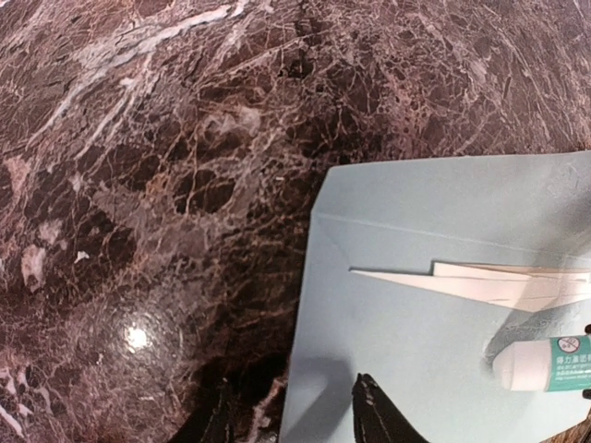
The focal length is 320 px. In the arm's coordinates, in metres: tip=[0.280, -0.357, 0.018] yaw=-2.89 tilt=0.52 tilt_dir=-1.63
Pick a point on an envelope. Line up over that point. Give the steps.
Envelope: at (500, 212)
Where the gripper would land: (292, 383)
Gap right in the picture ≈ 0.091 m
Gap up in the picture ≈ 0.057 m
Picture right, in the arm's axes = (cos(yaw), sin(yaw)) = (cos(-2.89), sin(-2.89)) = (-0.969, -0.249)
Picture up, in the arm's axes = (-sin(yaw), cos(yaw)) = (0.249, -0.969)
Move = gap right × picture right + gap up × picture up = 0.091 × (-0.969, -0.249) + 0.057 × (0.249, -0.969) = (-0.074, -0.078) m
Target = tip + move = (0.280, -0.357) + (-0.074, -0.078) = (0.206, -0.435) m
Distance to move = √((-0.074)² + (-0.078)²) = 0.108 m
Already lined up (within 0.02 m)? 0.108 ≥ 0.02, so no
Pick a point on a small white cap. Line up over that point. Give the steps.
Small white cap: at (522, 366)
Where the gripper would land: (292, 383)
Gap right in the picture ≈ 0.092 m
Gap up in the picture ≈ -0.006 m (as if seen from straight overhead; perspective puts the point's pixel above the landing spot)
Picture right, in the arm's axes = (cos(yaw), sin(yaw)) = (cos(-2.89), sin(-2.89)) = (-0.969, -0.249)
Picture up, in the arm's axes = (-sin(yaw), cos(yaw)) = (0.249, -0.969)
Move = gap right × picture right + gap up × picture up = 0.092 × (-0.969, -0.249) + (-0.006) × (0.249, -0.969) = (-0.091, -0.017) m
Target = tip + move = (0.280, -0.357) + (-0.091, -0.017) = (0.189, -0.374) m
Distance to move = √((-0.091)² + (-0.017)²) = 0.093 m
Already lined up (within 0.02 m)? 0.093 ≥ 0.02, so no
